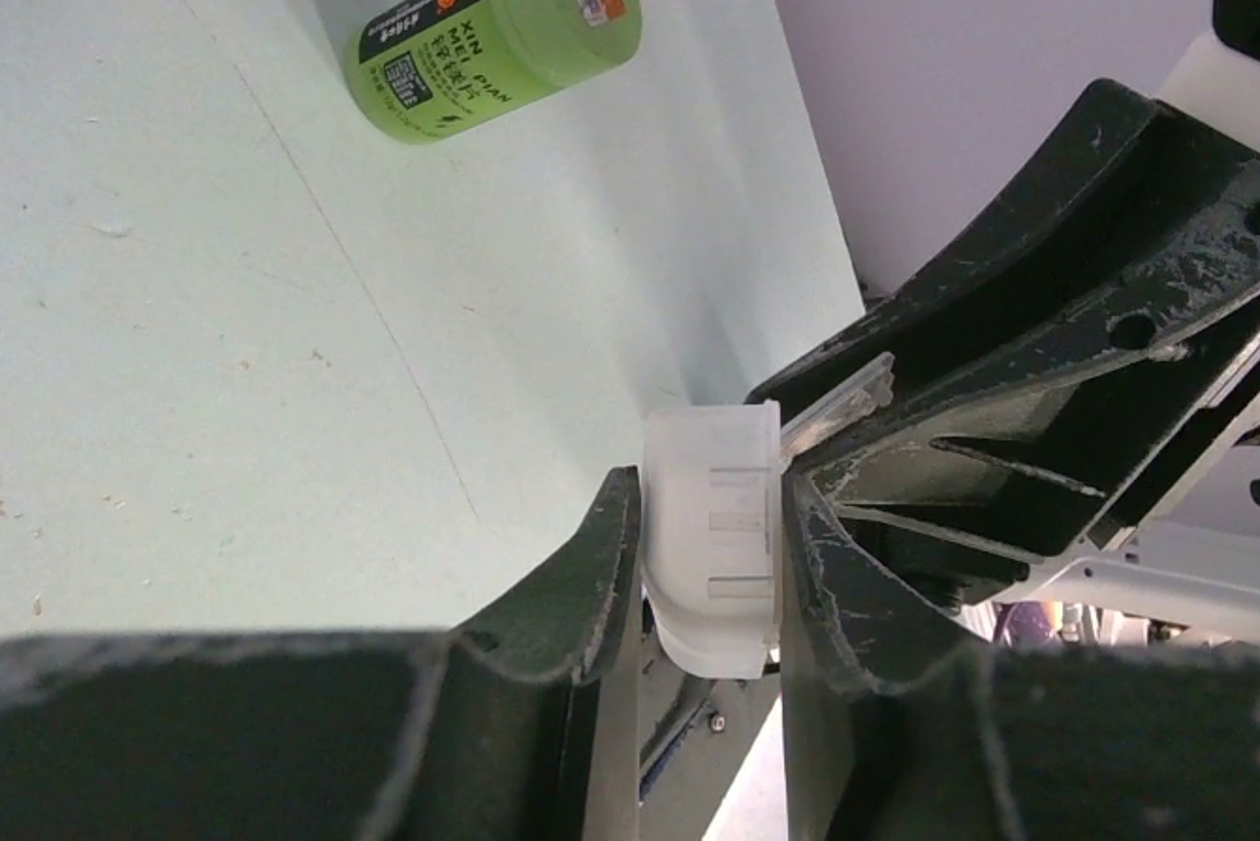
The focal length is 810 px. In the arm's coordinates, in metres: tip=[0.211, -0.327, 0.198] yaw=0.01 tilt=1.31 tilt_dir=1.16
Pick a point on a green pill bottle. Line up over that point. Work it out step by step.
Green pill bottle: at (519, 23)
Spot straight below the gripper: (219, 525)
Gap right in the image: about 0.030 m
Gap up in the image: about 0.158 m
Image right, in the arm's axes = (cos(yaw), sin(yaw)) = (cos(0.01), sin(0.01)) = (1.000, 0.010)
Image up, in the arm's axes = (-sin(yaw), cos(yaw)) = (-0.010, 1.000)
Move = gap right * image right + gap up * image up = 0.030 * (1.000, 0.010) + 0.158 * (-0.010, 1.000) = (0.028, 0.158) m
New position = tip + move = (0.211, -0.327) + (0.028, 0.158) = (0.239, -0.169) m
Length of the move = sqrt(0.028^2 + 0.158^2) = 0.160 m
Lined up already (within 0.02 m)? 0.160 >= 0.02, so no
